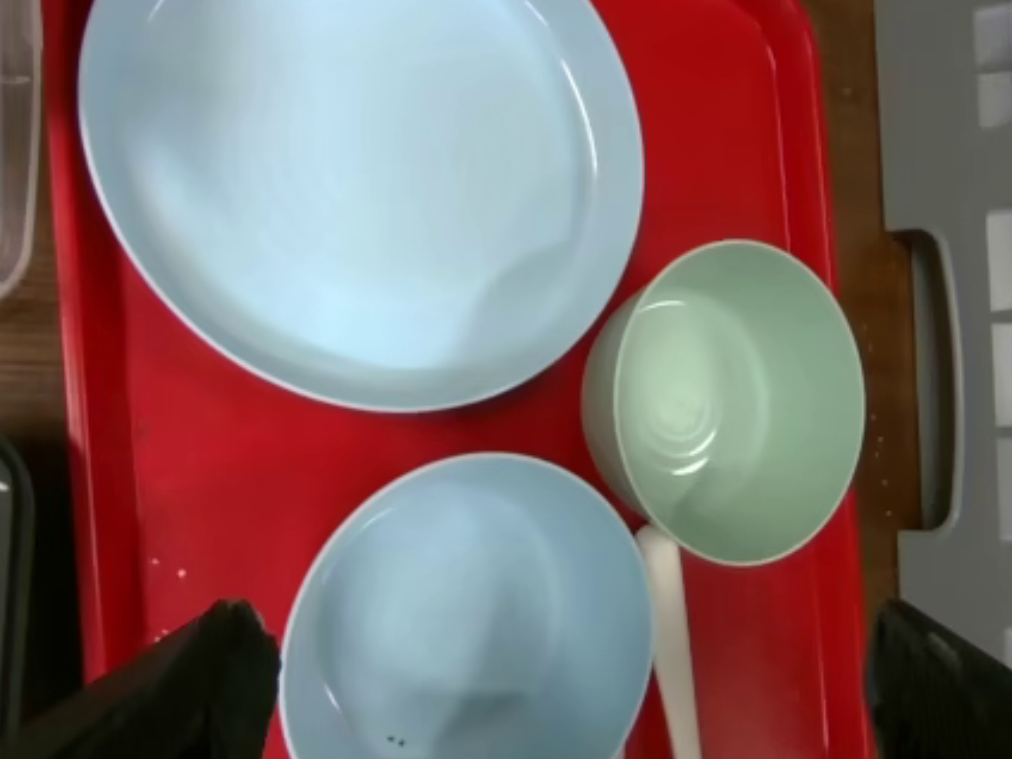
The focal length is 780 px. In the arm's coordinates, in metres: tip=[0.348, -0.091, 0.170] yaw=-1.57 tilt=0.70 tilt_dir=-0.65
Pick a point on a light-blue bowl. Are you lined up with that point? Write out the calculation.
Light-blue bowl: pixel (471, 631)
Spot straight below the gripper: (319, 510)
Error right in the image: about 0.053 m
Error up in the image: about -0.043 m
Image right, in the arm's axes = (cos(yaw), sin(yaw)) = (cos(-1.57), sin(-1.57)) = (0.001, -1.000)
Image up, in the arm's axes = (-sin(yaw), cos(yaw)) = (1.000, 0.001)
Move = error right * image right + error up * image up = 0.053 * (0.001, -1.000) + (-0.043) * (1.000, 0.001) = (-0.043, -0.053) m
Target = tip + move = (0.348, -0.091) + (-0.043, -0.053) = (0.305, -0.144) m
Length of the move = sqrt((-0.043)^2 + (-0.053)^2) = 0.068 m
Lined up (within 0.02 m)? 0.068 >= 0.02, so no
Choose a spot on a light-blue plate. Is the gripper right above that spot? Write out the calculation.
Light-blue plate: pixel (359, 153)
Spot straight below the gripper: (319, 510)
Error right in the image: about 0.008 m
Error up in the image: about 0.121 m
Image right, in the arm's axes = (cos(yaw), sin(yaw)) = (cos(-1.57), sin(-1.57)) = (0.001, -1.000)
Image up, in the arm's axes = (-sin(yaw), cos(yaw)) = (1.000, 0.001)
Move = error right * image right + error up * image up = 0.008 * (0.001, -1.000) + 0.121 * (1.000, 0.001) = (0.121, -0.008) m
Target = tip + move = (0.348, -0.091) + (0.121, -0.008) = (0.469, -0.099) m
Length of the move = sqrt(0.121^2 + (-0.008)^2) = 0.121 m
Lined up (within 0.02 m)? 0.121 >= 0.02, so no
